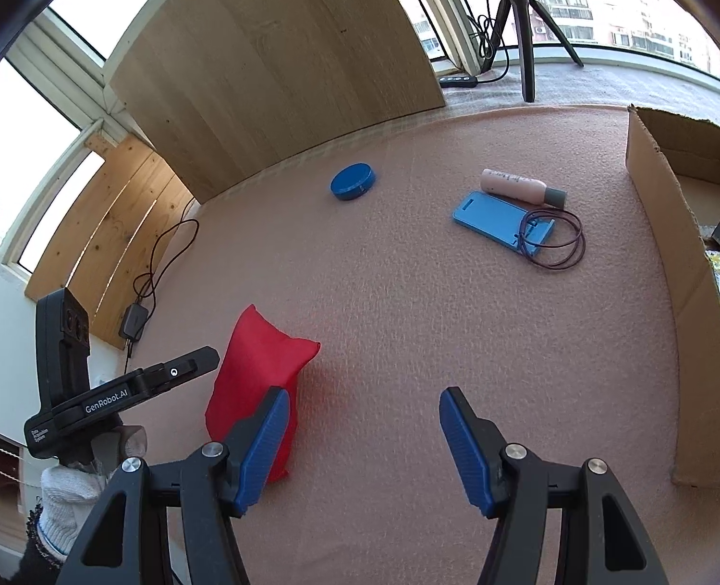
Query: Is the spot at 152,126 further back in the scene than the spot at 482,411? Reply YES or NO.
Result: YES
Query: Is the spot at 259,75 further back in the scene than the spot at 484,347? Reply YES or NO.
Result: YES
Query: Is the spot at 192,135 further back in the scene than the spot at 438,98? Reply YES or NO.
Result: YES
Query: What's the z-distance of the spot at 252,226 from the camera?
Result: approx. 38.2 centimetres
